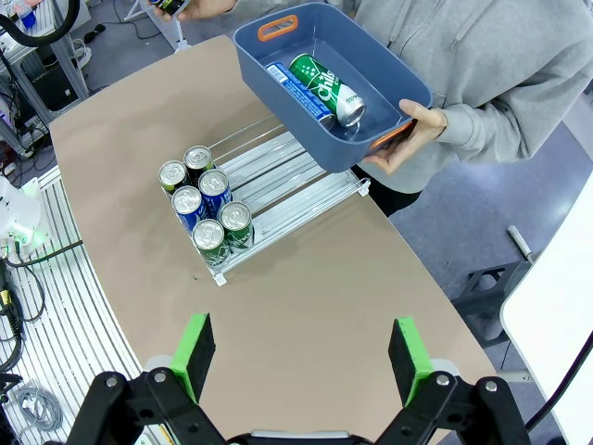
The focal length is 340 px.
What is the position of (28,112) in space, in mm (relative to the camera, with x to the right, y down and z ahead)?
(-1612, -715, 1449)

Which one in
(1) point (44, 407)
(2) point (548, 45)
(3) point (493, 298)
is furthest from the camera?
(3) point (493, 298)

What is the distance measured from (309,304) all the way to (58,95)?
194.7 cm

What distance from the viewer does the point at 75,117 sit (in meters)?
0.74

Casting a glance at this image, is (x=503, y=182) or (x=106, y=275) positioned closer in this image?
(x=106, y=275)

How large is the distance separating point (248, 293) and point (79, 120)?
2.183 ft

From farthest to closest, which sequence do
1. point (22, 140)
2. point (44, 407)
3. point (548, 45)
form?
point (22, 140)
point (44, 407)
point (548, 45)

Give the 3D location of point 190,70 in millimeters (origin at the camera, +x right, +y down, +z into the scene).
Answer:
(-292, -445, 822)

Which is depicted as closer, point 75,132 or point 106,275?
point 106,275

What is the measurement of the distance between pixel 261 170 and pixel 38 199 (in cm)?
69.2

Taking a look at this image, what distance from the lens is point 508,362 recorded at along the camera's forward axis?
1.51 m

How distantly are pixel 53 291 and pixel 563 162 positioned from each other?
3238 mm

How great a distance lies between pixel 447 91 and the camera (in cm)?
49.6

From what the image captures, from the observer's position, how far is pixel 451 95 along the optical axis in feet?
1.60

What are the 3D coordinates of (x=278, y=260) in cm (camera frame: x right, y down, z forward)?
(-3.4, 5.7, 65.9)

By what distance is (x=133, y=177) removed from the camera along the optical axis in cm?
69.7

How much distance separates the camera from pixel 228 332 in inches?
23.72

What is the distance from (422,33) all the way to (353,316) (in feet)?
1.75

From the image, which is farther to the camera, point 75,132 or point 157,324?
point 75,132

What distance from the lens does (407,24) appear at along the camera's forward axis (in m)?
0.47

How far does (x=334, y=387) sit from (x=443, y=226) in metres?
1.43

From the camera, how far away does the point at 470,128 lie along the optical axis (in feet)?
1.49

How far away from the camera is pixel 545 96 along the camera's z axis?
39.5 centimetres
